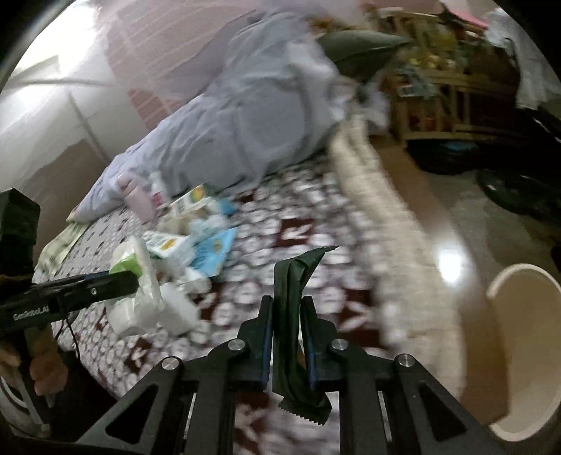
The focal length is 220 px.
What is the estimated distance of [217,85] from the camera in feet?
1.341

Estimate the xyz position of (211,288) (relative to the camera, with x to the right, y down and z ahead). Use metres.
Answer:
(-0.089, 0.051, 0.260)

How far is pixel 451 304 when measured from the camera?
12.1cm

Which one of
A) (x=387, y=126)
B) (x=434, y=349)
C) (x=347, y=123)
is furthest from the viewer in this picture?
(x=387, y=126)

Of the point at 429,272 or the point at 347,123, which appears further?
the point at 347,123

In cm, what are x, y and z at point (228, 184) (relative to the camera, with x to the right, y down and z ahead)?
(-10.6, -12.6, 40.7)

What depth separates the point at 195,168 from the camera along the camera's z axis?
40.0 centimetres

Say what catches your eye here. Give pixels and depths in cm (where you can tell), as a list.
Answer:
- cream round bin (526, 347)
- bed cover (280, 224): 29.9 cm
- dark green wrapper (294, 314): 8.9 cm

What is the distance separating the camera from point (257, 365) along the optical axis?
2.71 inches

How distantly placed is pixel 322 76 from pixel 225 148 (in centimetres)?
21.0

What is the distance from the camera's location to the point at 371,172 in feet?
0.768

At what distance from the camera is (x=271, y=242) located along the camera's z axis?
282 millimetres

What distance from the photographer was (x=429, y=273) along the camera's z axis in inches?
5.52

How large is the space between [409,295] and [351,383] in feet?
0.351

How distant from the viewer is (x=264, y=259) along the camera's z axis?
0.262 meters

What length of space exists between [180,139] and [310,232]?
35.9 cm

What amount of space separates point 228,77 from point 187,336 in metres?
0.426

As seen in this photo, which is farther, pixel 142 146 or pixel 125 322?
pixel 142 146
